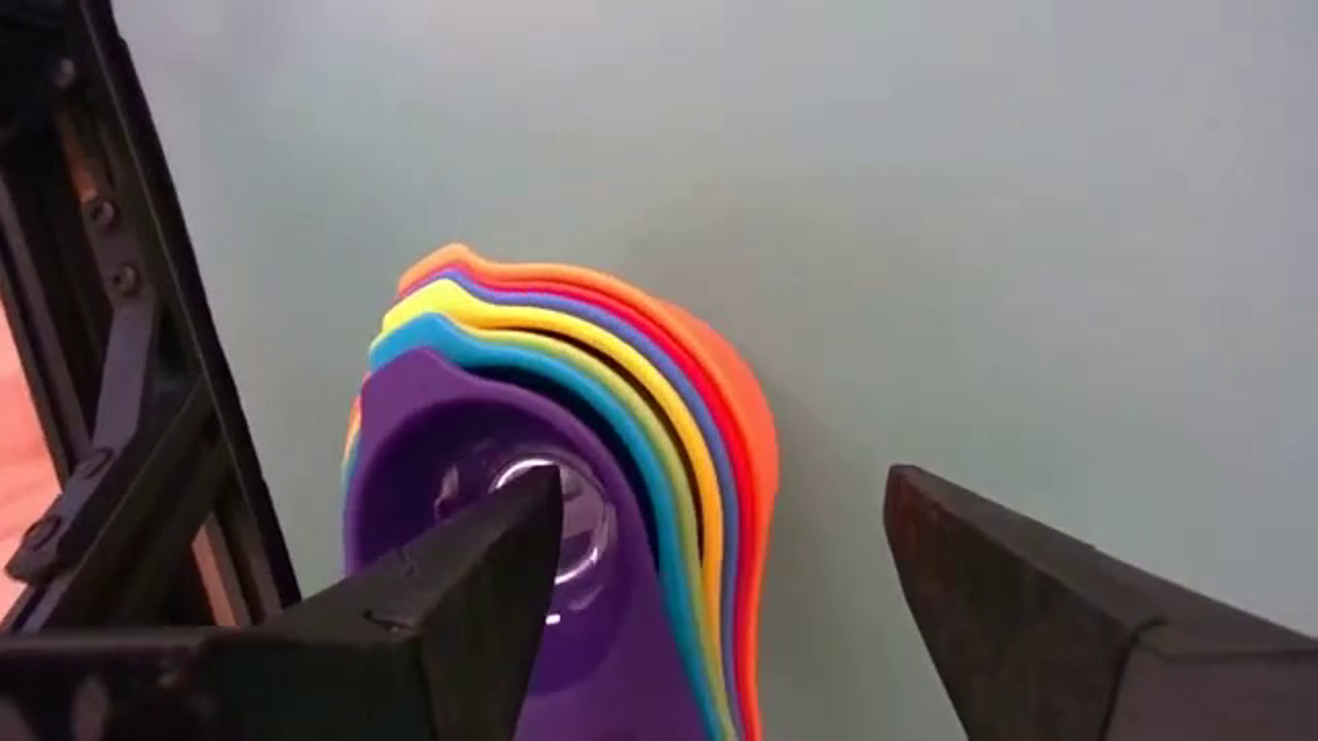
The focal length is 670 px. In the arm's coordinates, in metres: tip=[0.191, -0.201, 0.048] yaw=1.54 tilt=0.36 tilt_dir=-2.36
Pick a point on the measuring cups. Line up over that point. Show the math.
Measuring cups: pixel (602, 556)
Going straight down, the gripper lands at: (726, 493)
Error right in the image ~ -0.022 m
Error up in the image ~ -0.014 m
Image right, in the arm's axes = (cos(yaw), sin(yaw)) = (cos(1.54), sin(1.54)) = (0.031, 1.000)
Image up, in the arm's axes = (-sin(yaw), cos(yaw)) = (-1.000, 0.031)
Move = error right * image right + error up * image up = -0.022 * (0.031, 1.000) + (-0.014) * (-1.000, 0.031) = (0.013, -0.022) m
Target = tip + move = (0.191, -0.201) + (0.013, -0.022) = (0.204, -0.223) m
Distance to move = sqrt(0.013**2 + (-0.022)**2) = 0.026 m
Lined up before moving (within 0.02 m)? 0.026 >= 0.02, so no
